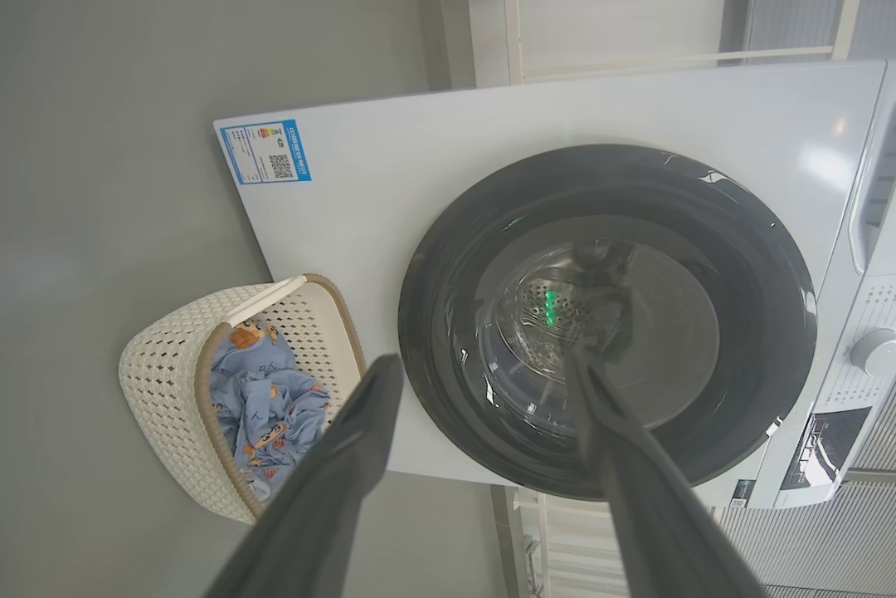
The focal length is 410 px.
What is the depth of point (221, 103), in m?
0.505
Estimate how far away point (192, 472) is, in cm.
39.9
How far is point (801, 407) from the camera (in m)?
0.483
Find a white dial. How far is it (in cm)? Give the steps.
Pixel: (876, 350)
Edges: (864, 371), (894, 332)
Size in pixels = √((894 − 864)² + (371 − 332)²) = 49 px
Actual size ≈ 5.2 cm
Distance = focal length × actual size ÷ size in pixels = 410 × 5.2 ÷ 49 = 43.5 cm
